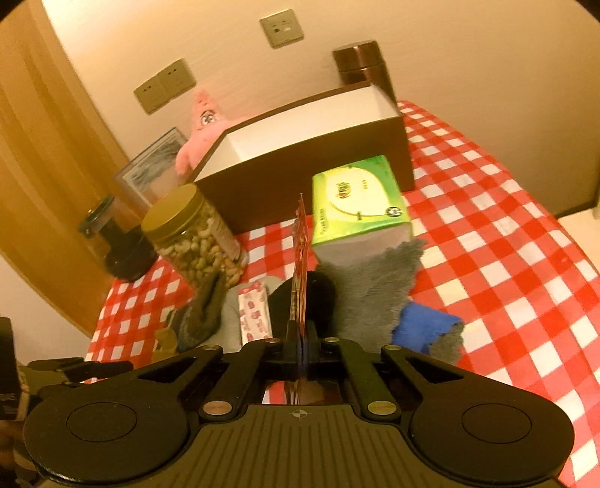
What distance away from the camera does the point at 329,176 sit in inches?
12.98

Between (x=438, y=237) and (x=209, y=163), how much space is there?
41.6 cm

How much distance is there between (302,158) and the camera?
1.177 feet

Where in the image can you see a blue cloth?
[423,330]

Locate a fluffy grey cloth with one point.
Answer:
(375, 285)

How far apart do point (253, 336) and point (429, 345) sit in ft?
0.52

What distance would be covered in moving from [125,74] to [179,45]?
6.97 inches

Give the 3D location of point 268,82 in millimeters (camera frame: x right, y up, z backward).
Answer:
(-80, 450, -610)

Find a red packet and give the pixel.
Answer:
(300, 262)

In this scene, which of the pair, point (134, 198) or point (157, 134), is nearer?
point (134, 198)

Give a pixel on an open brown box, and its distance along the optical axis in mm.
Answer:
[300, 169], 372 mm

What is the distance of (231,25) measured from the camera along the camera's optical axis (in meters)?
0.49

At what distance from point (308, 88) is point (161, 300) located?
1.977 feet

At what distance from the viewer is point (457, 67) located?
0.56m

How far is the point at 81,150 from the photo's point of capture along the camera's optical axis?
515mm

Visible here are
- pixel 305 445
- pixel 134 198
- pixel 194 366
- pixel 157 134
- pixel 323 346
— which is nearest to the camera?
pixel 305 445

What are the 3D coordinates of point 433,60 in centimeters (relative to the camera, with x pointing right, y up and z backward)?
(36.6, 54.1, -55.9)

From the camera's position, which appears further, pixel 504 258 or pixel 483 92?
pixel 483 92

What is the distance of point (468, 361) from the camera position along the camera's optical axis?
0.20 metres

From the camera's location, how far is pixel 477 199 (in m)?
0.32

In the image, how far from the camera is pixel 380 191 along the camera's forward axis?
274 millimetres
